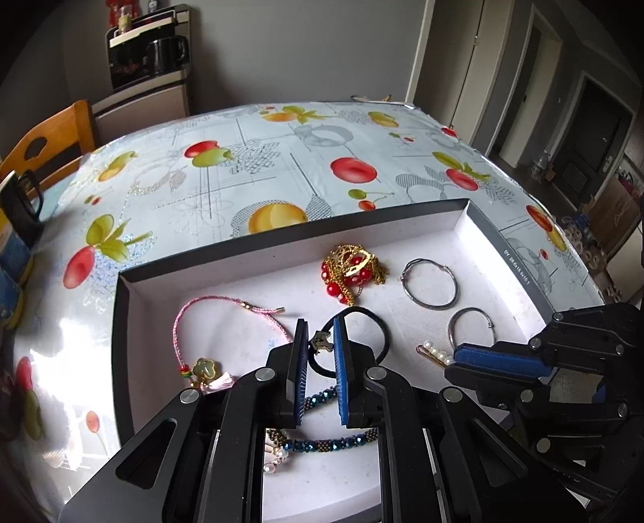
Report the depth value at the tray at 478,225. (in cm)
Approx. 20 cm
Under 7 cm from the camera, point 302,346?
No
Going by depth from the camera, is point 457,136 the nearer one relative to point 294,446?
No
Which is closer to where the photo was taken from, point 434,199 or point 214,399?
Point 214,399
